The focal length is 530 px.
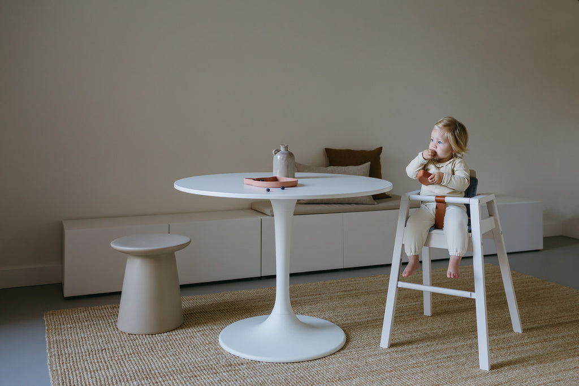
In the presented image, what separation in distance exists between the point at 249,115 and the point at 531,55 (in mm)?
2844

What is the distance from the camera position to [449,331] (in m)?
2.51

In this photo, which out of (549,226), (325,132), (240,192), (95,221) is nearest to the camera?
(240,192)

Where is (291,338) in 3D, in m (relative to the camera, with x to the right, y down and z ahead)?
(0.01, 0.64, 2.33)

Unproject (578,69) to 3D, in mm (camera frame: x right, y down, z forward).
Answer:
(2776, -1181, 5070)

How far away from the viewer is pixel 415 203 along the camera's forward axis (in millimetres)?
3996

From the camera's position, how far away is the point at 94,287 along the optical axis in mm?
3156

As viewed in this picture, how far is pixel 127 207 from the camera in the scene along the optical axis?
12.0 feet

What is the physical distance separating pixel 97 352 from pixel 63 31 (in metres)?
2.15

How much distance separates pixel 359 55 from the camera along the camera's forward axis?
14.0 ft

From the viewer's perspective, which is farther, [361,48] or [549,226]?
[549,226]

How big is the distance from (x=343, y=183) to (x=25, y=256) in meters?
2.26

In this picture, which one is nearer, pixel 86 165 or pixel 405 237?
pixel 405 237

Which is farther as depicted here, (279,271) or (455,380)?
(279,271)

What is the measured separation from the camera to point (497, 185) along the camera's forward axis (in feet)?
16.1

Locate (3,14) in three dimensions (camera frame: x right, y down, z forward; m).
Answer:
(-1.76, -1.10, 3.25)

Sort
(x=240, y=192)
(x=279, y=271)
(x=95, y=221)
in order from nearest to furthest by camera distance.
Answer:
1. (x=240, y=192)
2. (x=279, y=271)
3. (x=95, y=221)

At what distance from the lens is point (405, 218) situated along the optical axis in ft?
7.70

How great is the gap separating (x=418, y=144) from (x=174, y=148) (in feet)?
6.88

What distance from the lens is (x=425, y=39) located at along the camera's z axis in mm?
4492

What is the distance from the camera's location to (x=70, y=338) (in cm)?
244

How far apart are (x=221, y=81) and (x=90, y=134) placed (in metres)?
0.99

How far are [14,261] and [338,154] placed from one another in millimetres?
2394
